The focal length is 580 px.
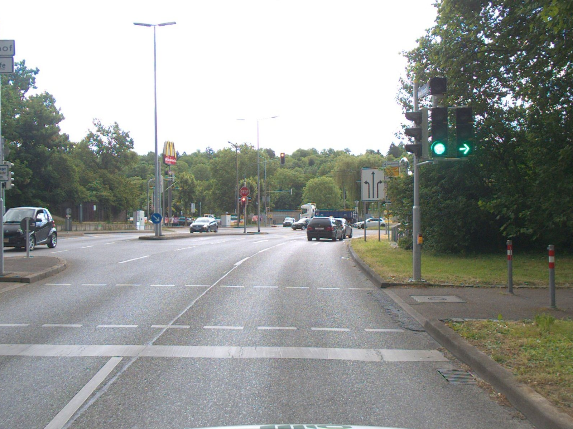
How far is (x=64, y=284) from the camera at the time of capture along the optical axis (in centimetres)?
1164

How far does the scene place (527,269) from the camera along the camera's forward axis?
14331 mm

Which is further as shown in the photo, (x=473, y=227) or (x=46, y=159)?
(x=46, y=159)

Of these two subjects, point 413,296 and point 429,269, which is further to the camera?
point 429,269

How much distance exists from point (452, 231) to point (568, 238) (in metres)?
3.75

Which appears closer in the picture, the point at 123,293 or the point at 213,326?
the point at 213,326

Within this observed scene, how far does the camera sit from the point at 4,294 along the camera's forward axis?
33.2ft

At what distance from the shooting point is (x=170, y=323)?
25.7ft

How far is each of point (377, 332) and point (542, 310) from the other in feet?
10.1

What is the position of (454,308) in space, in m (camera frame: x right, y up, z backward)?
(2.64, -1.41, -9.14)

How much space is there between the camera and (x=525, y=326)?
6932mm

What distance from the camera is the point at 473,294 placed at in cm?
1065

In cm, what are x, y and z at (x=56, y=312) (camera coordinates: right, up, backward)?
(-344, -140, -860)

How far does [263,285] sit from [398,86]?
11411 millimetres

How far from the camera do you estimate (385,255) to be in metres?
18.9

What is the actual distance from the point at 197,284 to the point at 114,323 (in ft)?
13.8

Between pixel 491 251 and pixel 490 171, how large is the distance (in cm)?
308

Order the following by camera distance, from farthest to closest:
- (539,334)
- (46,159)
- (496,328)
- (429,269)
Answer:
1. (46,159)
2. (429,269)
3. (496,328)
4. (539,334)

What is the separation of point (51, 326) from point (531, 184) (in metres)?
17.1

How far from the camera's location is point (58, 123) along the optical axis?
5094 cm

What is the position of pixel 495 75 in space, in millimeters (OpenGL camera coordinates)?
(7583, 4827, -21114)

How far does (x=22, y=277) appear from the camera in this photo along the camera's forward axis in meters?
11.6

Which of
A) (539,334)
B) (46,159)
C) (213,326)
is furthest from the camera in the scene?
(46,159)
